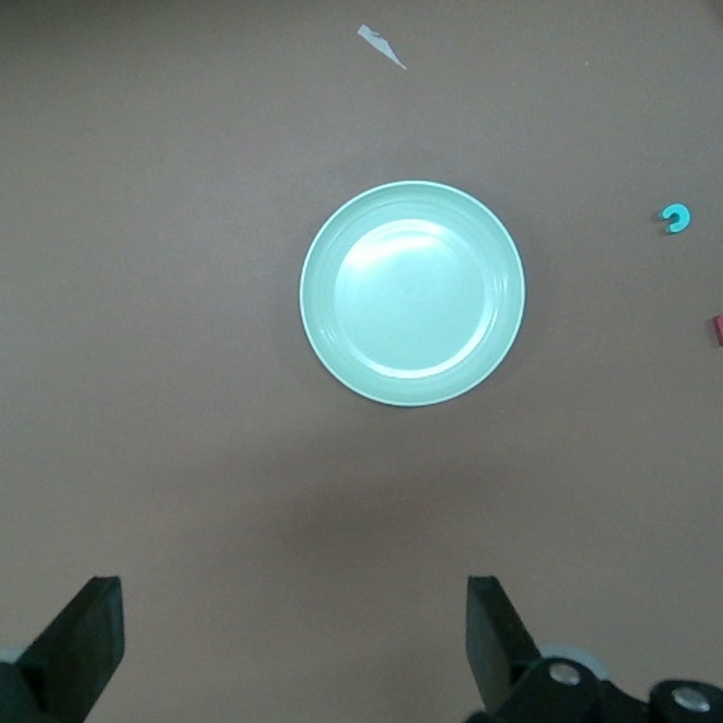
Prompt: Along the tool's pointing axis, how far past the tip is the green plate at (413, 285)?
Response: 0.378 meters more.

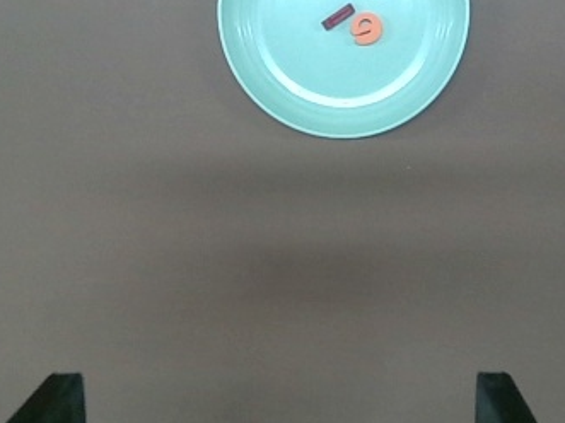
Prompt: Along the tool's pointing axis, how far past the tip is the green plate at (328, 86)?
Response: 0.390 meters more.

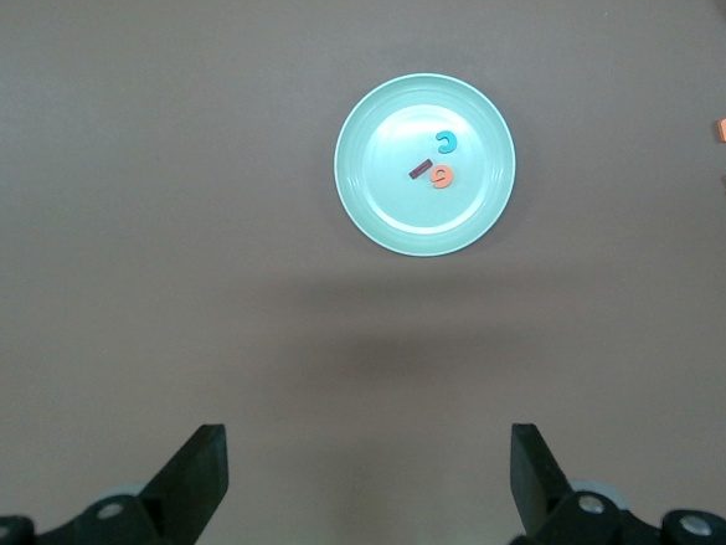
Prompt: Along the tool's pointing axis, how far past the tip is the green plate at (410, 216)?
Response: 0.395 meters more.

